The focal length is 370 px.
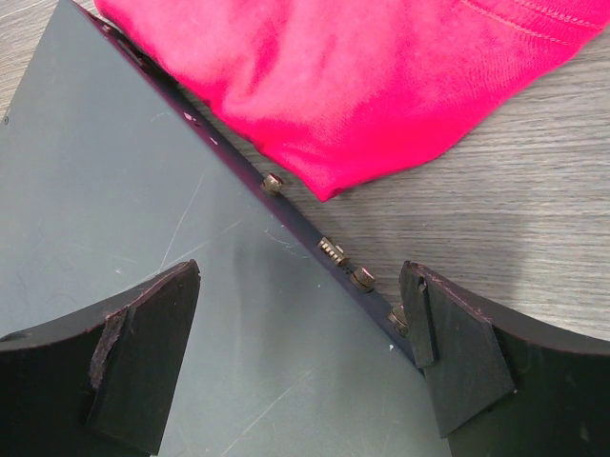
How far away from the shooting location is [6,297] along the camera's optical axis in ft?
0.857

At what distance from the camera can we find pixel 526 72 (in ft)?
0.502

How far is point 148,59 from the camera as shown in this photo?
0.244 metres

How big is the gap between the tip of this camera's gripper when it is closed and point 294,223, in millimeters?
38

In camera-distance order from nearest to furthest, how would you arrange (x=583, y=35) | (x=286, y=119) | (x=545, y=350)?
(x=545, y=350), (x=583, y=35), (x=286, y=119)

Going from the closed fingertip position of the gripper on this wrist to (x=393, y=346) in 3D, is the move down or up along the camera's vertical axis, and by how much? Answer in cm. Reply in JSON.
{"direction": "down", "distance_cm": 2.8}

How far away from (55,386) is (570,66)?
0.681 feet

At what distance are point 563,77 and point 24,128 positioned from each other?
32.7 cm

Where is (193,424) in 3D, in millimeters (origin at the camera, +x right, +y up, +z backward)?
(-55, -97, -183)

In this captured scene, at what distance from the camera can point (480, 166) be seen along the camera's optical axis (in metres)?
0.172

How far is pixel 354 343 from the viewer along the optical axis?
0.496ft

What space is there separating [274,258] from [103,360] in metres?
0.095

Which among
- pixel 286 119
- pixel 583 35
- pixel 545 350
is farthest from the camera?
pixel 286 119

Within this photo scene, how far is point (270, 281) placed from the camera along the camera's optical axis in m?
0.169

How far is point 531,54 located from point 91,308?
0.182 metres

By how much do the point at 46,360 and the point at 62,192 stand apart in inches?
8.49

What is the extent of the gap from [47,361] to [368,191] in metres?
0.158

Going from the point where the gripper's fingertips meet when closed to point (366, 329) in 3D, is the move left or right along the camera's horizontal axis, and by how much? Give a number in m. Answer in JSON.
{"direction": "right", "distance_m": 0.027}

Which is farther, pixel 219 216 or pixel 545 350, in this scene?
pixel 219 216

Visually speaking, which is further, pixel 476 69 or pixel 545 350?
pixel 476 69

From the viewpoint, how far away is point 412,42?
17.3 cm

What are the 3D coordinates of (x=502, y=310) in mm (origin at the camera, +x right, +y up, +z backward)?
(49, -21, -93)

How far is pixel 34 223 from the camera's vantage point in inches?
9.88

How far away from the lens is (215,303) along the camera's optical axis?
0.181 meters

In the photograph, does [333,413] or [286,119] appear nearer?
[333,413]

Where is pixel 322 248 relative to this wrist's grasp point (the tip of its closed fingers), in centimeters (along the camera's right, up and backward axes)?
(1.0, 0.8, -2.8)

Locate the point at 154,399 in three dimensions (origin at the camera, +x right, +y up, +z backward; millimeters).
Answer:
(-44, -49, -107)
